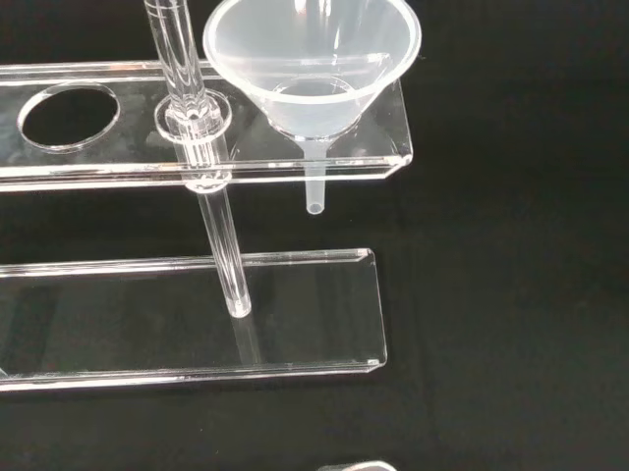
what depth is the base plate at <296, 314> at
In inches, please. 16.6 inches
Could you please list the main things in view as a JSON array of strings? ["translucent funnel", "clear tube-like piece", "clear plastic stand", "black background surface"]
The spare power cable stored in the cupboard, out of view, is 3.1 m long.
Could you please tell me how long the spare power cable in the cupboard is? 3.1 m long
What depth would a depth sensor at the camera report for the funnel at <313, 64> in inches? 11.2 inches
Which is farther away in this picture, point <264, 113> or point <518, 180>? point <518, 180>
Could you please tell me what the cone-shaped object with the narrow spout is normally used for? It is normally used to guide liquids or powders into a container with a narrow opening.
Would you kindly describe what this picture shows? A clear plastic stand against a black background holds a translucent funnel and a clear, slanted tube-like piece, with an empty round hole beside them.
